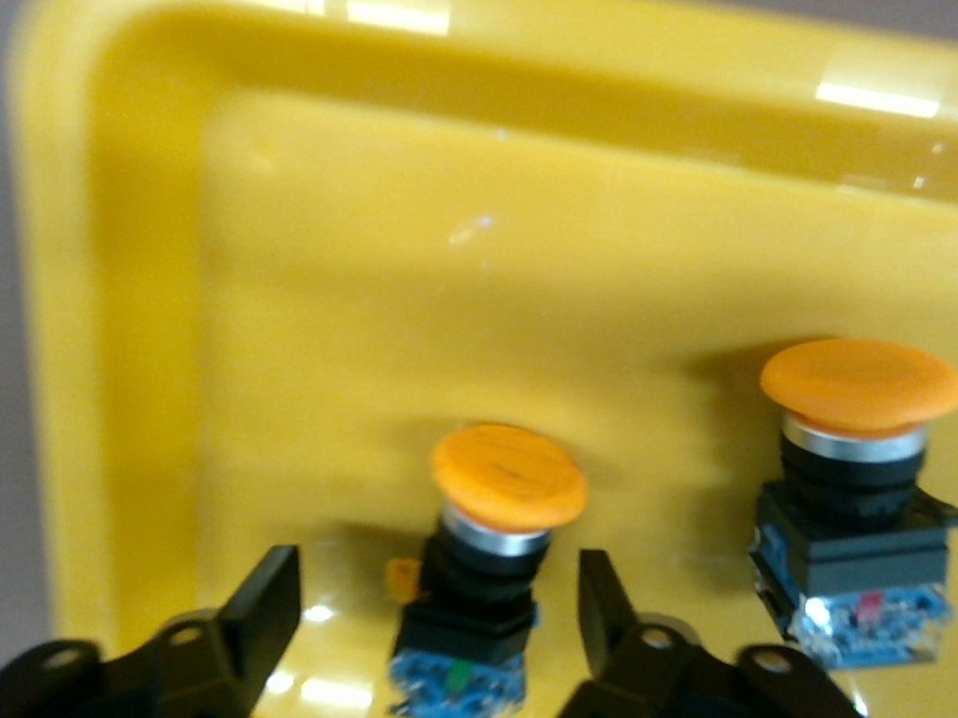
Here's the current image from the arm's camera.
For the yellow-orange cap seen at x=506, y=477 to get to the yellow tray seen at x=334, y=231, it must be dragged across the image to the left.
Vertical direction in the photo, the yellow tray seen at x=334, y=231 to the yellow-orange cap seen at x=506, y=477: down.
